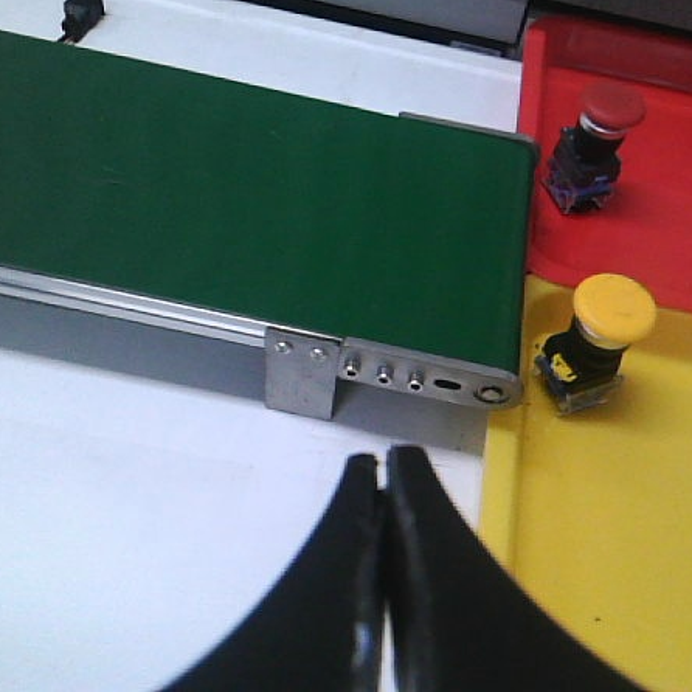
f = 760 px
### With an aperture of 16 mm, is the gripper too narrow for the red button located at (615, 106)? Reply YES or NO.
YES

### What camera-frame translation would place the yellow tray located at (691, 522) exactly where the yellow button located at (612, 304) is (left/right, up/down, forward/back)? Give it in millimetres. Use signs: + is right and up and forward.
-44, 104, -22

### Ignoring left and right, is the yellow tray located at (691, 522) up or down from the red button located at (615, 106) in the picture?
down

